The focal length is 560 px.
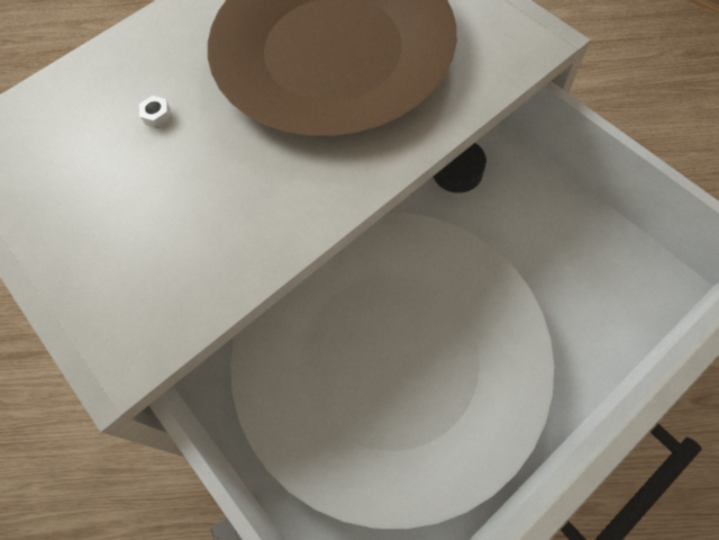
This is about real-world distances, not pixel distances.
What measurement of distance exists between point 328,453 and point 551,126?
31.7 cm

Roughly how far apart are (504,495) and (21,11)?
1.40m

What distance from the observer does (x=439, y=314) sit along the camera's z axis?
0.43 meters

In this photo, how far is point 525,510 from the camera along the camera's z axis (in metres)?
0.32

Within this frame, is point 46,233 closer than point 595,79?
Yes

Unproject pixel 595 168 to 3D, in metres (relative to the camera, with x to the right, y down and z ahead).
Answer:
(0.193, -0.083, 0.454)

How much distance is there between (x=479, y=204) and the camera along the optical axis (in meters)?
0.48

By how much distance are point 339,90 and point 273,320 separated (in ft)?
0.59

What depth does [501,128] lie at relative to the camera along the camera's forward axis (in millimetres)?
508

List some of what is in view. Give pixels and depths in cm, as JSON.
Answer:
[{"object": "cap", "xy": [463, 171], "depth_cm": 47.1}, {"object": "nut", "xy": [152, 107], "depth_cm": 40.7}, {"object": "plate", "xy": [329, 60], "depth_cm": 41.7}]

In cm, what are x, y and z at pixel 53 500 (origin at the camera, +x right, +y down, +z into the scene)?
(-44.4, 33.3, 80.5)

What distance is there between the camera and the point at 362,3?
0.44m

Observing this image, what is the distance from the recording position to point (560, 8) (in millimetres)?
1142

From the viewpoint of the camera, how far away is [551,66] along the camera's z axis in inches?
16.04

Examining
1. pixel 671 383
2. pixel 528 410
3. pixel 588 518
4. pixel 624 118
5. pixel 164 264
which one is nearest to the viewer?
pixel 671 383

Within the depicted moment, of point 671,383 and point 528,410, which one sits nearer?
point 671,383

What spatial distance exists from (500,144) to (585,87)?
0.67 m

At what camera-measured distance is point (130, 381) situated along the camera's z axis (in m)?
0.33
